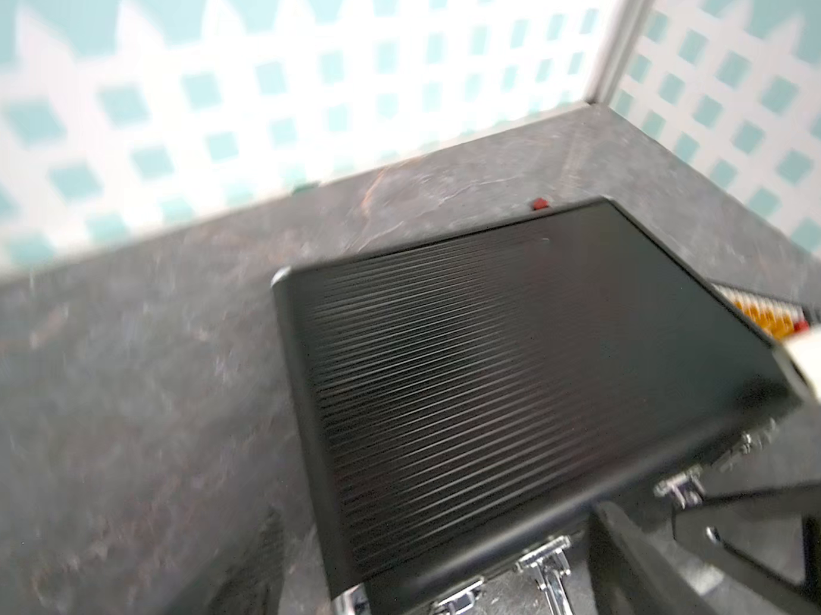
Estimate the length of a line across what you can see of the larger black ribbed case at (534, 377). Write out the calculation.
Physical span ≈ 20.7 cm
Endpoints: (499, 224), (570, 531)
Span in pixels = √((570 - 499)² + (531 - 224)²) = 315 px
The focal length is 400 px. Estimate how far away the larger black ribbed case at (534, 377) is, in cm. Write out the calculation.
Depth = focal length · physical span / span in pixels = 400 · 20.7 / 315 = 26.3 cm
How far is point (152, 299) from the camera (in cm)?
33.0
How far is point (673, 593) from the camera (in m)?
0.063
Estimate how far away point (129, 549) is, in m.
0.232
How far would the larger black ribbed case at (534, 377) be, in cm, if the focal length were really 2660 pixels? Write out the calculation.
Depth = focal length · physical span / span in pixels = 2660 · 20.7 / 315 = 174.8 cm
